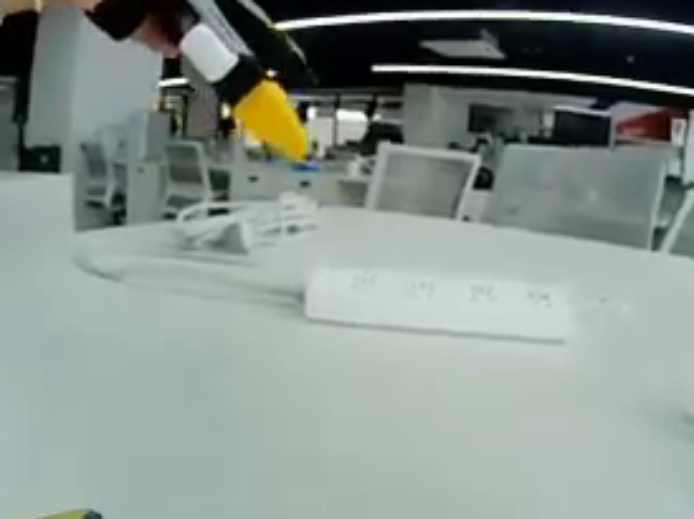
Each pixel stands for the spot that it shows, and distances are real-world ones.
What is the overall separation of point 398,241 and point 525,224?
0.610 meters

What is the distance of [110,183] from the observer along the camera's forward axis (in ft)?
13.245

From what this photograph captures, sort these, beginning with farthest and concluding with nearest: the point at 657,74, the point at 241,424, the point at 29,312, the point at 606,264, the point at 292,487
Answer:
the point at 657,74, the point at 606,264, the point at 29,312, the point at 241,424, the point at 292,487

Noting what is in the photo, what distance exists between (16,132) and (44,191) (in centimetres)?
374.3

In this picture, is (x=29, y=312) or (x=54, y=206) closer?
(x=29, y=312)

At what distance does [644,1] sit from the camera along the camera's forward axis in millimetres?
3524

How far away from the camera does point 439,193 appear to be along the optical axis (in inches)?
82.06

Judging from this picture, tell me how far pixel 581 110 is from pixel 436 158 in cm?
318.0

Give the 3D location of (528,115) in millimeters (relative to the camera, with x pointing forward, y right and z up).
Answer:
(4791, 1700, 1403)

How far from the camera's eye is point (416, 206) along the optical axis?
2066 mm

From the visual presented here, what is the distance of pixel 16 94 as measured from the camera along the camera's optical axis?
185.58 inches

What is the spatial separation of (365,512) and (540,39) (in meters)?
5.205

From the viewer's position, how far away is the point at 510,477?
20.1 cm

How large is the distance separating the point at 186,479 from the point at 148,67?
209.83 inches

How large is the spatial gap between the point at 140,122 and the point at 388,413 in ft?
13.986

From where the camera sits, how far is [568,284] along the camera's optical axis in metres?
0.576

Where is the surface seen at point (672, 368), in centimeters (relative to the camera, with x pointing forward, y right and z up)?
(32.5, 23.0, -7.6)

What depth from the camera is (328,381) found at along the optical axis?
0.290 metres

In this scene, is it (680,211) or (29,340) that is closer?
(29,340)

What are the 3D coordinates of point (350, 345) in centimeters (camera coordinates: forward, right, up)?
(34.6, 0.2, -5.6)

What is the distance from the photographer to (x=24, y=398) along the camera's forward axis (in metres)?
0.232

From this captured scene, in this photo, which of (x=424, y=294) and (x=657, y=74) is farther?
(x=657, y=74)

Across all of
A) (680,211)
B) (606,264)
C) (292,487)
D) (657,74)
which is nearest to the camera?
(292,487)
